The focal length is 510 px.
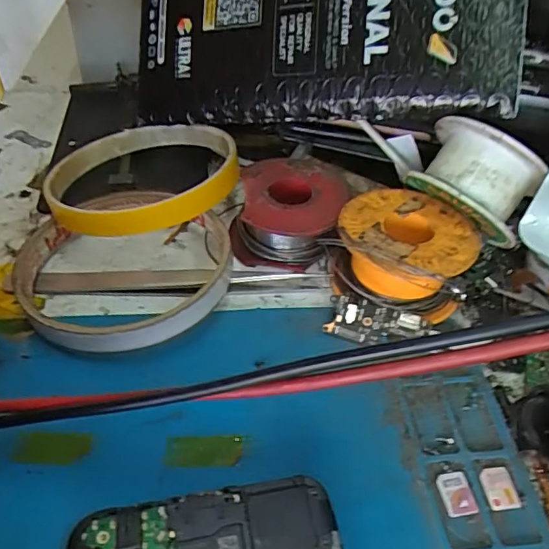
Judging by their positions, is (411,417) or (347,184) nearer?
(411,417)

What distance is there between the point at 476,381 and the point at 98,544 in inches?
5.21

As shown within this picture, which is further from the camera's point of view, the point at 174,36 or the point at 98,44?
the point at 98,44

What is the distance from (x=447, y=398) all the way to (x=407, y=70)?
0.13 meters

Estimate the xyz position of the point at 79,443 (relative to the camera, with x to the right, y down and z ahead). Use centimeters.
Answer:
(-6.1, 5.3, 16.1)

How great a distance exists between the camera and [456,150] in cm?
20.2

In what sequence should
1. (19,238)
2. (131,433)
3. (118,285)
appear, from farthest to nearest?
(19,238) > (118,285) > (131,433)

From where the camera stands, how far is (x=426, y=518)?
15.0cm

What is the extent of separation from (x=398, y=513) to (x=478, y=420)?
0.04 meters

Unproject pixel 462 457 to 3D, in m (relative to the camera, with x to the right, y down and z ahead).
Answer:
(0.060, 0.058, 0.162)

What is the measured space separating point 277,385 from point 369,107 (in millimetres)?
143

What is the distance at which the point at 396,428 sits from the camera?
0.554 feet

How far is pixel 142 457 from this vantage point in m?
0.16

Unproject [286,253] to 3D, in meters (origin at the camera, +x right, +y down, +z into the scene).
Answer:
(0.005, -0.009, 0.215)

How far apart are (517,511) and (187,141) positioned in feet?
0.68

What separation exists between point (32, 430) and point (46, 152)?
172mm

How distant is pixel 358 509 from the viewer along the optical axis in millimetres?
149

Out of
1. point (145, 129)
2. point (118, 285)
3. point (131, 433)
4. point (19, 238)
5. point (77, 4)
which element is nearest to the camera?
point (131, 433)

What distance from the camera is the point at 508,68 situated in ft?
0.64

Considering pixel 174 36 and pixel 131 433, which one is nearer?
pixel 131 433

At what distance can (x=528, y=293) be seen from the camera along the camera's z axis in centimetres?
21.2

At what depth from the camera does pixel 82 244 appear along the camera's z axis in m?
0.23

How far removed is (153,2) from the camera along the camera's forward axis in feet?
0.83
